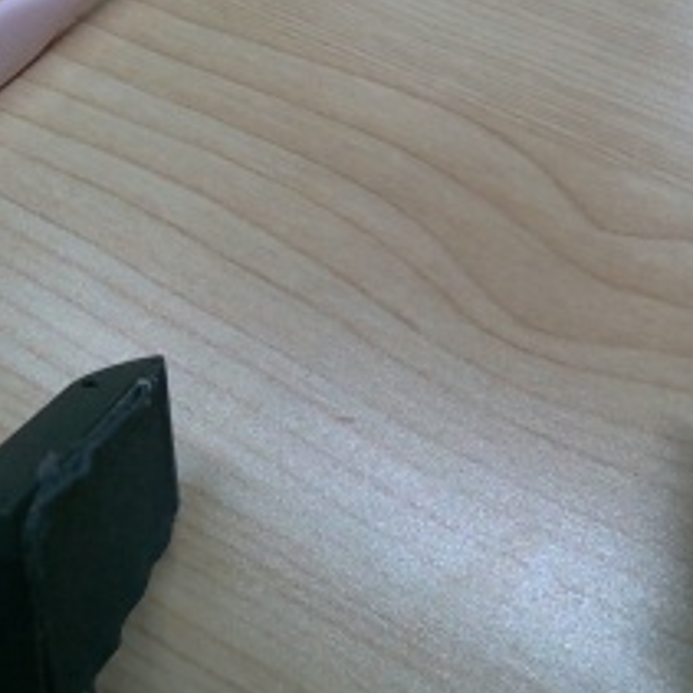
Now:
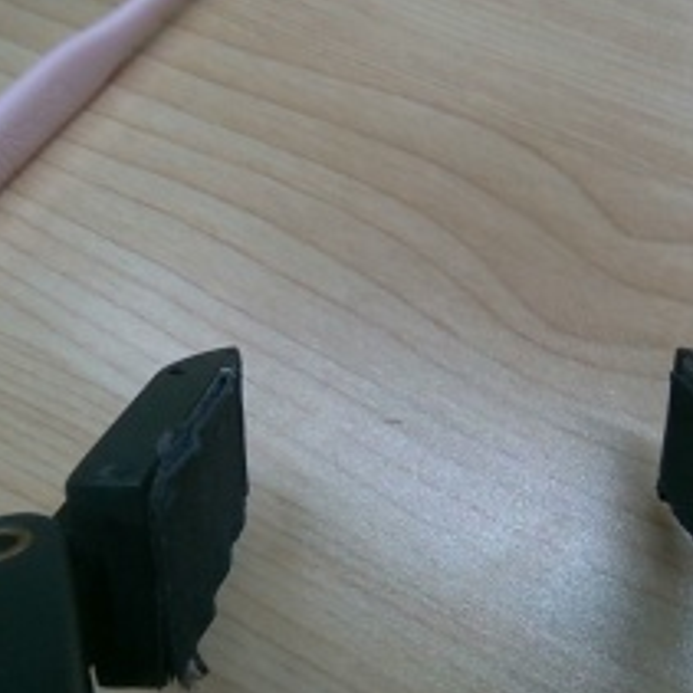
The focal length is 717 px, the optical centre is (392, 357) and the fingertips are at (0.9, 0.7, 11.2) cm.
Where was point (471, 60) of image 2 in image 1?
[439, 45]
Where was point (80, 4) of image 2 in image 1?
out of view
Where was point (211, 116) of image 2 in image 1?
[159, 89]
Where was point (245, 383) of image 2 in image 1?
[177, 380]
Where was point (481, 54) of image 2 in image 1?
[449, 38]
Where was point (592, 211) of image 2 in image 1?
[564, 203]
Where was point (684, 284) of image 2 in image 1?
[659, 281]
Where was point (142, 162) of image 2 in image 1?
[80, 135]
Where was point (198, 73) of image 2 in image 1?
[147, 45]
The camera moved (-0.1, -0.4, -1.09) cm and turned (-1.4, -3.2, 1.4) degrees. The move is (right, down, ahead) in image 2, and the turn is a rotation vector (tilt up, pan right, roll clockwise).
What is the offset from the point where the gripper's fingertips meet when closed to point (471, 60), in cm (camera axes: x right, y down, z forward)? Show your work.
Match in image 1: (439, 45)
Lens distortion: small
Corrected for the turn = (439, 45) rotated by (1.4, 3.2, -1.4) degrees = (472, 21)
Shift in y = 21 - 60 = -39 px
Pixels from centre = 21 - 357 = -336 px
Depth = (focal length * move down - pixels from centre * move ahead) / shift = (717 * (-0.4) - (-336) * (-1.09)) / (-39) = (-286.8 - 366.24) / (-39) = -653.04 / (-39) = 16.7 cm
Right of the camera = (x - centre x) * depth / focal length = (471 - 392) * 16.7 / 717 = 1.8 cm
Down from the camera = (y - centre y) * depth / focal length = (60 - 357) * 16.7 / 717 = -6.9 cm
From the fingertips = (right, down, depth) - fingertips = (1.8, -6.9, 16.7) - (0.9, 0.7, 11.2) = (0.9, -7.6, 5.5) cm
Would the fingertips close on that exact spot? no
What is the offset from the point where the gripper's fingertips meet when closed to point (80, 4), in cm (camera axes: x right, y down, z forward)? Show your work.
Match in image 1: out of view, so can't triangulate
Depth ≈ 17.7 cm
Right of the camera = (x - centre x) * depth / focal length = (80 - 392) * 17.7 / 717 = -7.7 cm
Down from the camera = (y - centre y) * depth / focal length = (4 - 357) * 17.7 / 717 = -8.7 cm
From the fingertips = (right, down, depth) - fingertips = (-7.7, -8.7, 17.7) - (0.9, 0.7, 11.2) = (-8.6, -9.4, 6.5) cm
Would the fingertips close on that exact spot? no
